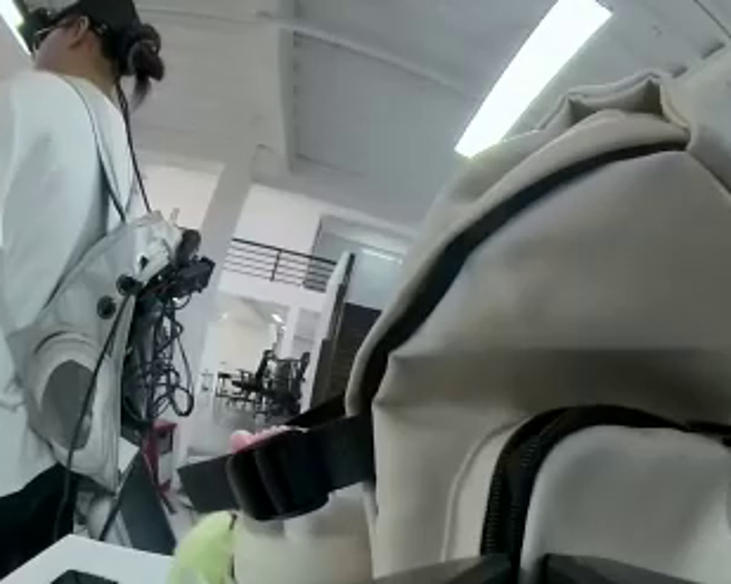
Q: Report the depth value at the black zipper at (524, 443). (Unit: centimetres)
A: 10.1 cm
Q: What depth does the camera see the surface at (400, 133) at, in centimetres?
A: 277.2 cm
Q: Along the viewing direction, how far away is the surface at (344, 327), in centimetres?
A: 571.0 cm
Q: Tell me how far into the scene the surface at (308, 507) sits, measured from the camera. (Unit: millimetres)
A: 124 mm
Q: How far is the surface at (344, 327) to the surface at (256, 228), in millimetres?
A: 2283 mm
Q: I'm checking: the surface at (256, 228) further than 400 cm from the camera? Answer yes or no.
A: Yes
